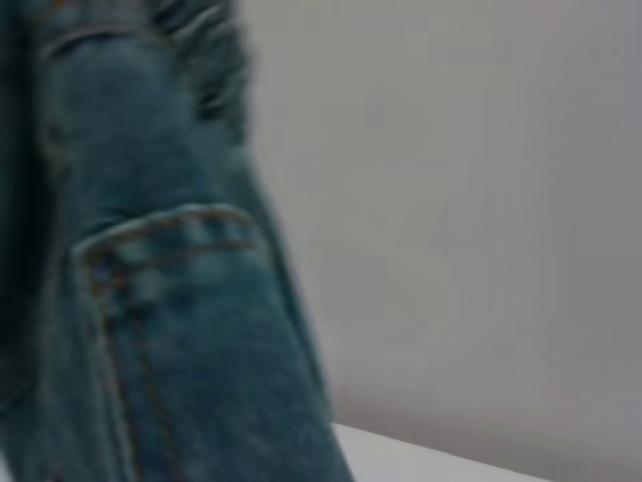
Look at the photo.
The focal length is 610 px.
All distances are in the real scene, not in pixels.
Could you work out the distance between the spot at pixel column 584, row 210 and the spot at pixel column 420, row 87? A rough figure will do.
about 0.12 meters
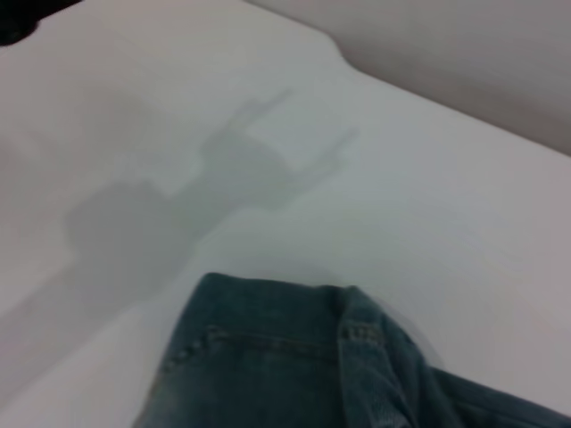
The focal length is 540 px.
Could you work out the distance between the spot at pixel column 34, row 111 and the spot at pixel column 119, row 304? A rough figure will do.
about 0.21 meters
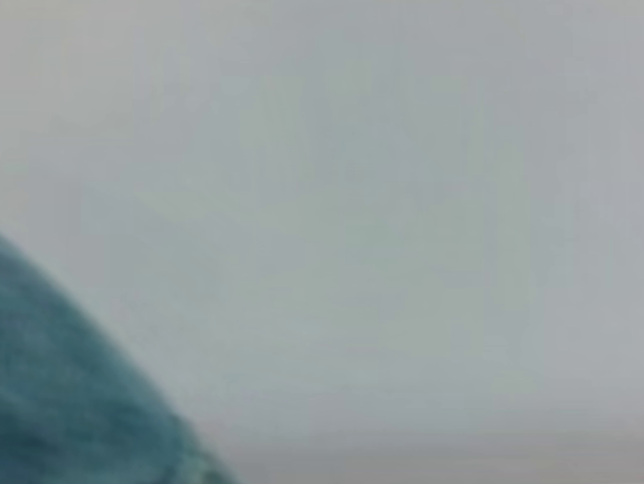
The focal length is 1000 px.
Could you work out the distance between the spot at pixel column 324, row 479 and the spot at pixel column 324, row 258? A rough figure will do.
about 0.10 meters
